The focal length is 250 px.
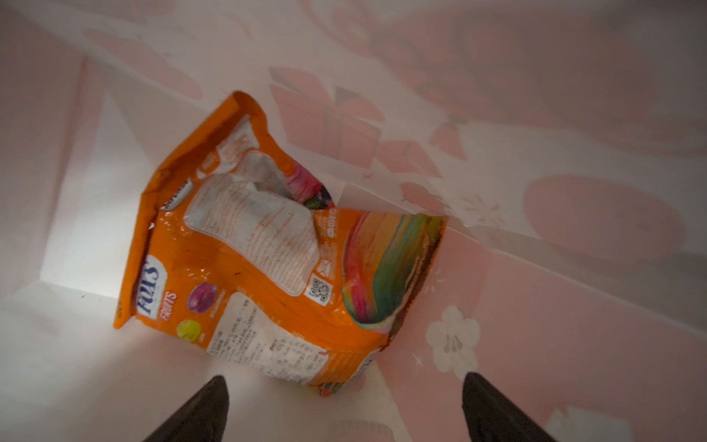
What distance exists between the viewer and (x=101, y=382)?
128 millimetres

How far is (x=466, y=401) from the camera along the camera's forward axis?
88 mm

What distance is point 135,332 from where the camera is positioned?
14.8 centimetres

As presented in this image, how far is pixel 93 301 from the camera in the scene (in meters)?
0.15

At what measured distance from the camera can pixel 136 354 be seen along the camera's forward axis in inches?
5.55

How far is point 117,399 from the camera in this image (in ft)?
0.41

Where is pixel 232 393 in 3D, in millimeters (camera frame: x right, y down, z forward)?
(-65, 83, 145)

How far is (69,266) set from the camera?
0.506ft

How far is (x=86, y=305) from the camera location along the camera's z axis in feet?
0.48

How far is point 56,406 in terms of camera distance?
117 mm
